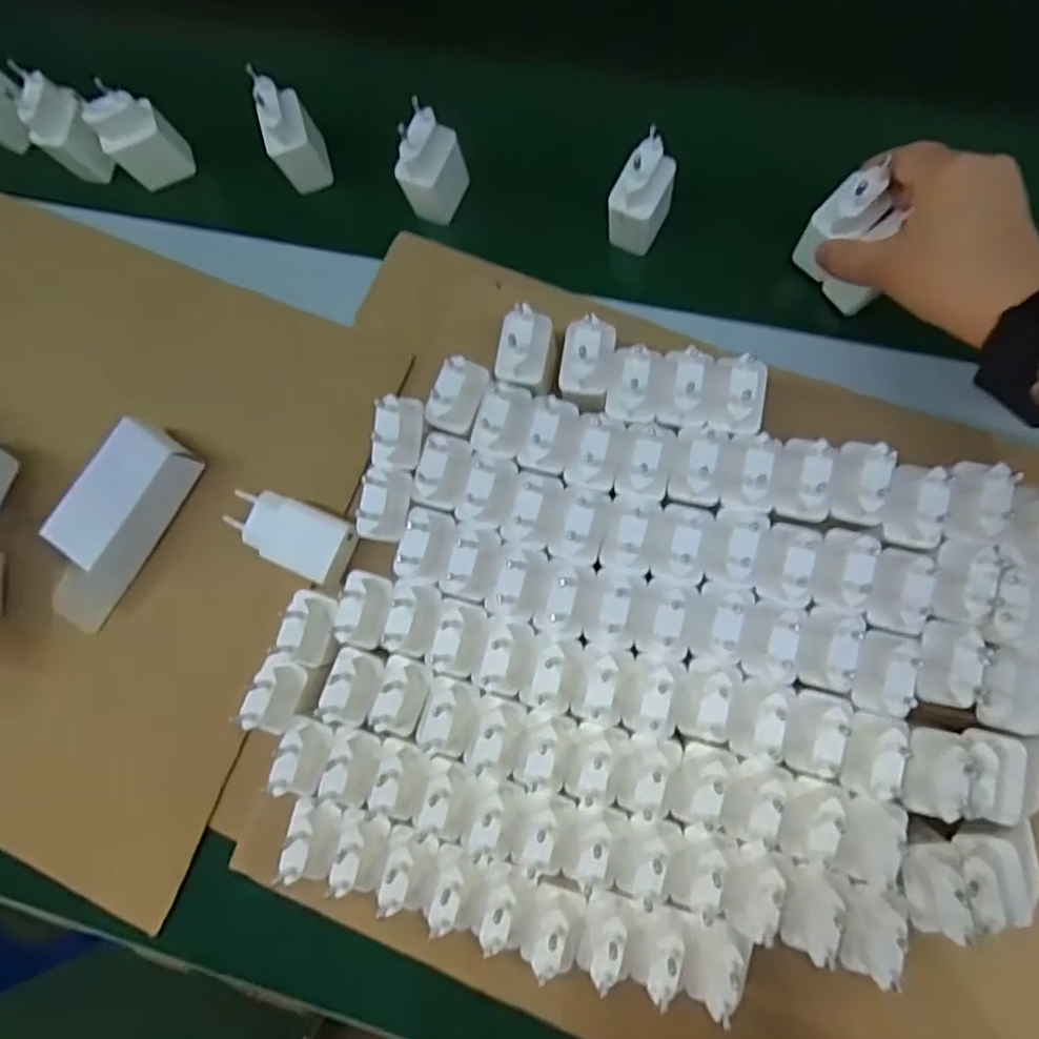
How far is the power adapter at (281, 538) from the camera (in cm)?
42.0
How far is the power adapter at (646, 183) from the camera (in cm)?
41.0
